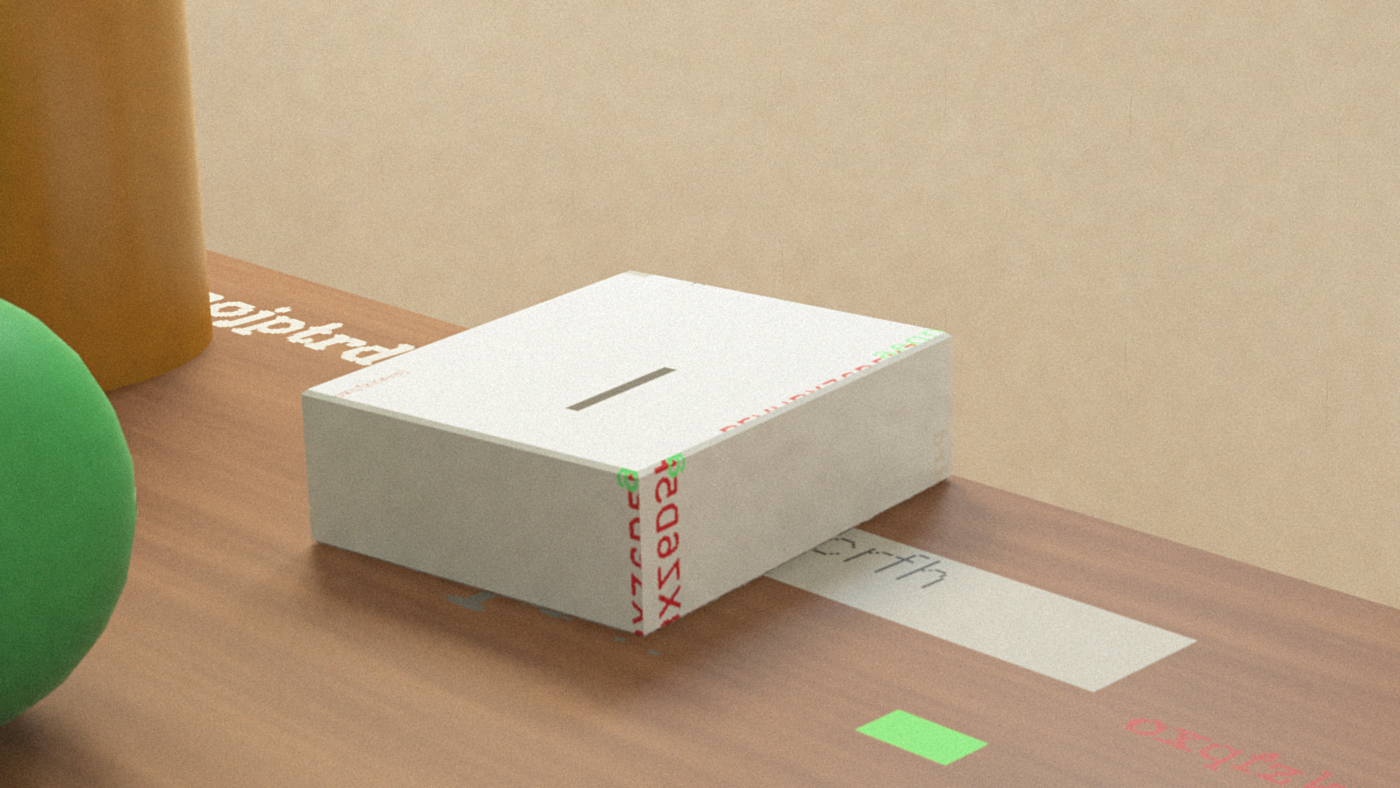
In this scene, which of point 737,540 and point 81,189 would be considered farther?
point 81,189

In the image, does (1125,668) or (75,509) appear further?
(1125,668)

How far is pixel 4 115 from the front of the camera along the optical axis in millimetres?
536

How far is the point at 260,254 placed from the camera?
3.571 ft

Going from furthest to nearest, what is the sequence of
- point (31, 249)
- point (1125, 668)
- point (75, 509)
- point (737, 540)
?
point (31, 249) > point (737, 540) > point (1125, 668) > point (75, 509)

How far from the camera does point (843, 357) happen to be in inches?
18.88

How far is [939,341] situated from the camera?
0.489 m

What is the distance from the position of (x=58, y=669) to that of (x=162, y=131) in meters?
0.186

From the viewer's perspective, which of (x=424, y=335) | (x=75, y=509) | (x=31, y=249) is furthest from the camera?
(x=424, y=335)

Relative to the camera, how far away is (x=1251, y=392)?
30.25 inches

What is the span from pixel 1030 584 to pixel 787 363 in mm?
56

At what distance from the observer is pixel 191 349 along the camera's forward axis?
1.889ft

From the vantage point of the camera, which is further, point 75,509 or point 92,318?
point 92,318

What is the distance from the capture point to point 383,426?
460 millimetres

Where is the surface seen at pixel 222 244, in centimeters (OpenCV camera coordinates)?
(-18.3, -5.7, 110.5)

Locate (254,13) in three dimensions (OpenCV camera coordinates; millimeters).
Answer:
(-163, -139, 1054)

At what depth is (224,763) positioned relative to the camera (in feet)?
1.312

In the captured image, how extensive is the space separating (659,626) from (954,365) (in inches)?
16.33

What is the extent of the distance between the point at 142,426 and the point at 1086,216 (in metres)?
0.337

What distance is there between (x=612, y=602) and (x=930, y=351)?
0.081m

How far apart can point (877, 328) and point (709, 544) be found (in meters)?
0.066

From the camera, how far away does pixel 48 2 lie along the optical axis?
0.533 metres

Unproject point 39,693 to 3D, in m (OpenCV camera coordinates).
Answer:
(-0.091, 0.041, 0.397)
